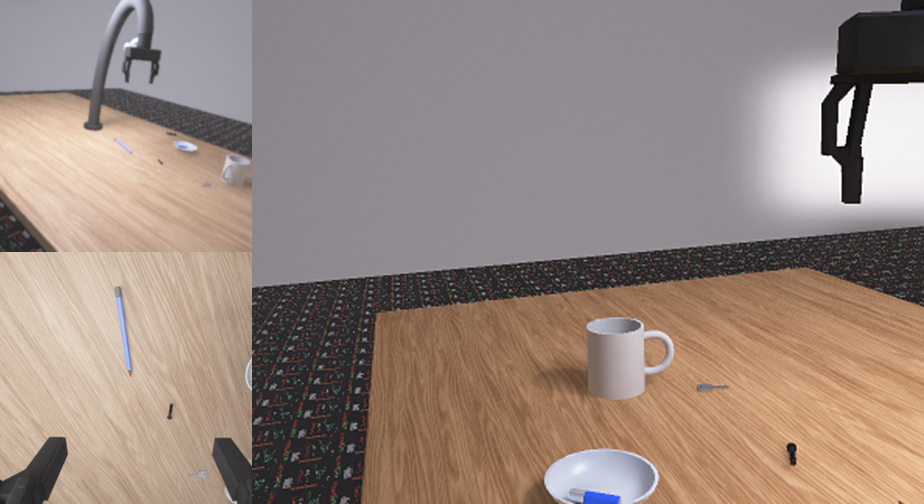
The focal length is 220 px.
- point-to-point distance the key located at <199, 474>–the pencil located at <123, 328>: 35 centimeters
- distance between the surface at <145, 288> and the bolt located at <170, 411>: 22 centimeters
- the pencil located at <123, 328> depth from viewpoint: 35 centimeters
- straight-line distance the surface at <197, 495> to the surface at <172, 390>: 28 centimeters
- depth reading for the surface at <172, 390>: 40 centimeters
- the key located at <199, 474> observed depth: 47 centimeters
